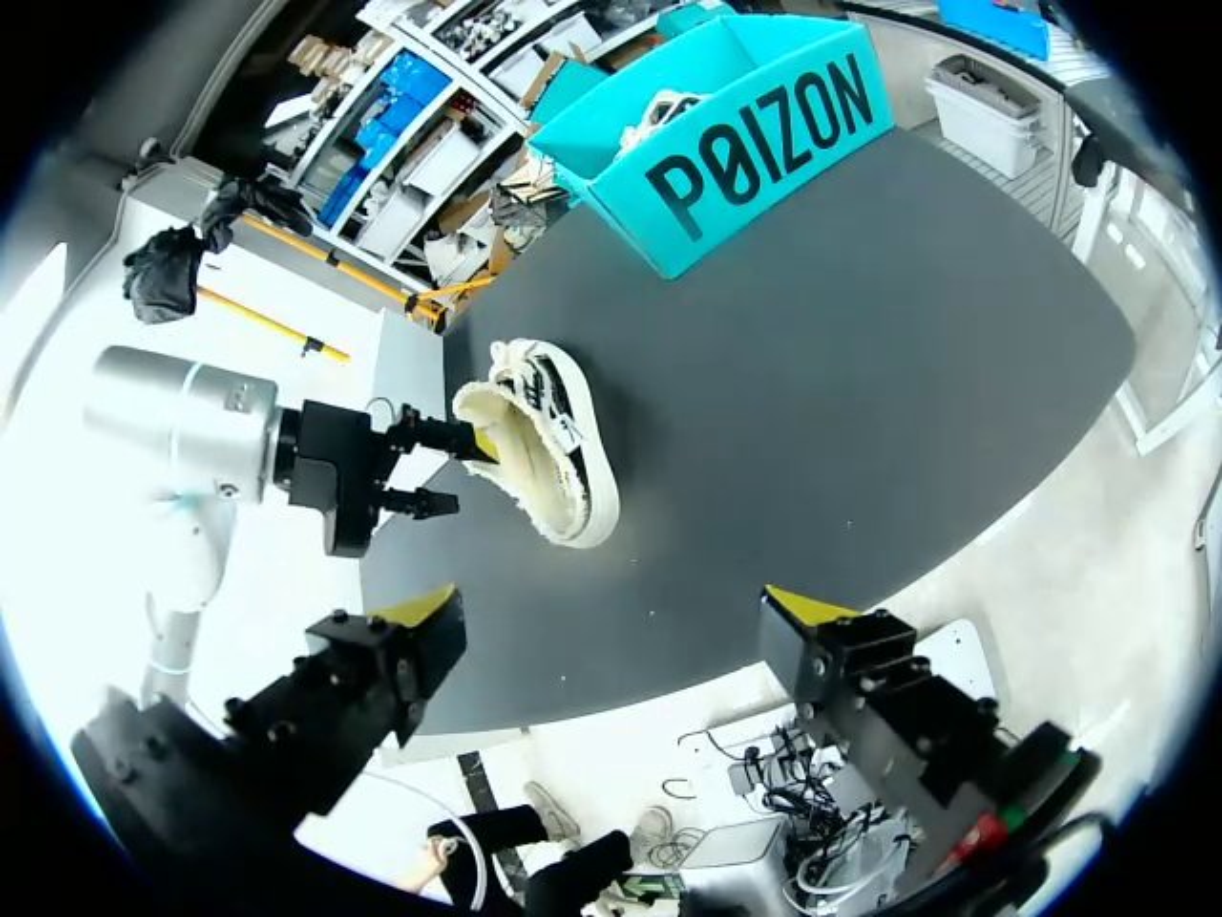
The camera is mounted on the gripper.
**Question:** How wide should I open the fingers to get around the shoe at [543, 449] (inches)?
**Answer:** Just about 5.2 inches.

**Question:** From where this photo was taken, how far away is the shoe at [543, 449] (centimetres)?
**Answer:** About 37.1 centimetres from the camera.

